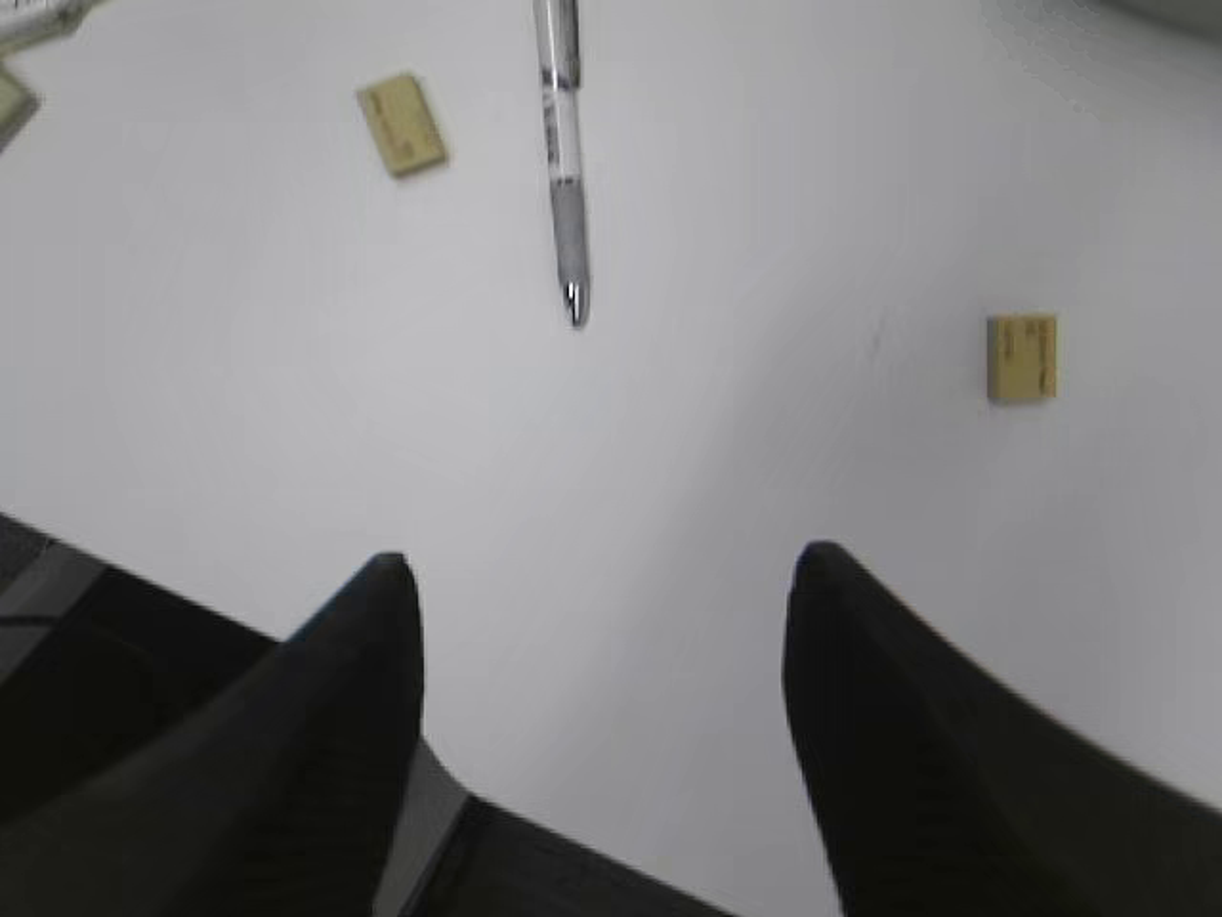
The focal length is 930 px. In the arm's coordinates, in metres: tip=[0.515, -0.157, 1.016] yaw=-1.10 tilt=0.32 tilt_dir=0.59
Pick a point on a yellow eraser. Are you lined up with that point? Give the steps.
Yellow eraser: pixel (396, 113)
Where the gripper would land: (618, 422)
Error right in the picture ≈ -0.077 m
Error up in the picture ≈ 0.110 m
Picture right, in the arm's axes = (cos(yaw), sin(yaw)) = (cos(-1.10), sin(-1.10)) = (0.454, -0.891)
Picture up, in the arm's axes = (-sin(yaw), cos(yaw)) = (0.891, 0.454)
Move = error right · picture right + error up · picture up = -0.077 · (0.454, -0.891) + 0.110 · (0.891, 0.454) = (0.063, 0.119) m
New position = tip + move = (0.515, -0.157) + (0.063, 0.119) = (0.578, -0.038) m
Length of the move = √(0.063² + 0.119²) = 0.135 m
Lined up (within 0.02 m)? 0.135 ≥ 0.02, so no
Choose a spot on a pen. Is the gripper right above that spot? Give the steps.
Pen: pixel (566, 77)
Where the gripper would land: (618, 422)
Error right in the picture ≈ -0.018 m
Error up in the picture ≈ 0.123 m
Picture right, in the arm's axes = (cos(yaw), sin(yaw)) = (cos(-1.10), sin(-1.10)) = (0.454, -0.891)
Picture up, in the arm's axes = (-sin(yaw), cos(yaw)) = (0.891, 0.454)
Move = error right · picture right + error up · picture up = -0.018 · (0.454, -0.891) + 0.123 · (0.891, 0.454) = (0.101, 0.072) m
New position = tip + move = (0.515, -0.157) + (0.101, 0.072) = (0.616, -0.085) m
Length of the move = √(0.101² + 0.072²) = 0.124 m
Lined up (within 0.02 m)? 0.124 ≥ 0.02, so no
